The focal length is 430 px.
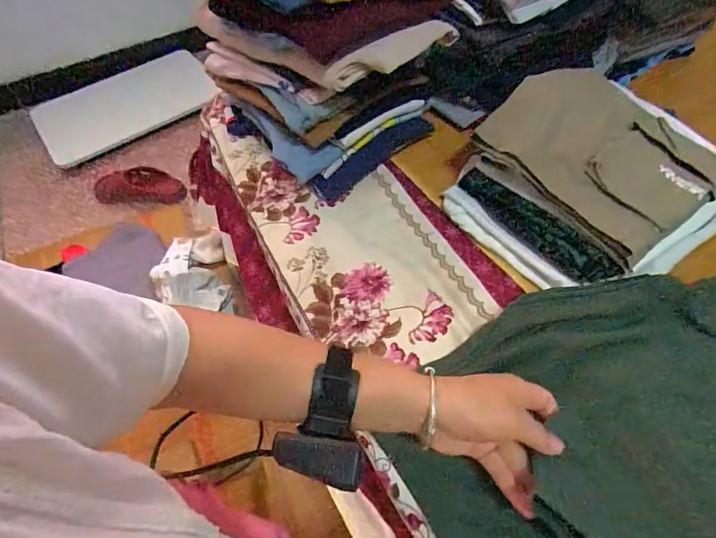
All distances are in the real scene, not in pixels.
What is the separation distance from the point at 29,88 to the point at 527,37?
1.569 metres

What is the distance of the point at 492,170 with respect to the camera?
0.540m

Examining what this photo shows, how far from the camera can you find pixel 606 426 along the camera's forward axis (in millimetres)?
422

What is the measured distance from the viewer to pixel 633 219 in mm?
447

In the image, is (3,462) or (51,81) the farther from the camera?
(51,81)

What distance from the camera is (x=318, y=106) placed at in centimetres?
52.8

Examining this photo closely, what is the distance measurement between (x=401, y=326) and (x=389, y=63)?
0.308 meters

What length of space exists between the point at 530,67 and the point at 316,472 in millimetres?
618

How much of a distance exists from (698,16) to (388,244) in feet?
2.120

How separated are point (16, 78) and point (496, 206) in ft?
5.141

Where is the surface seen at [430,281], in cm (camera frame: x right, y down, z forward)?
(8.9, 1.4, 52.8)

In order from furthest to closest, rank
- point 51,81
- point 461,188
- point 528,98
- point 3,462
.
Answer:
point 51,81, point 461,188, point 528,98, point 3,462

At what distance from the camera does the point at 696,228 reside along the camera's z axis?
1.607ft

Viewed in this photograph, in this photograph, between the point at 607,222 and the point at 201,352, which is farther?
the point at 607,222

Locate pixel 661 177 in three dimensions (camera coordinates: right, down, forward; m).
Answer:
(0.327, -0.099, 0.460)

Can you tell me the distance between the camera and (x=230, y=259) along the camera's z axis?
1.087 metres

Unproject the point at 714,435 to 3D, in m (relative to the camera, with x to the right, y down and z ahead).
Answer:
(0.335, 0.155, 0.416)

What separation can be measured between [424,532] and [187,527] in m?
0.227

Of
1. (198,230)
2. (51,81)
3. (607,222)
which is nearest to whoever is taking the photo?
(607,222)

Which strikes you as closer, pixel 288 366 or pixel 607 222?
pixel 288 366

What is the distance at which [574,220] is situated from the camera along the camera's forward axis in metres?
0.477

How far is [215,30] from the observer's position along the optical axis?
598mm

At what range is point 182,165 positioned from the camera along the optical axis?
50.81 inches
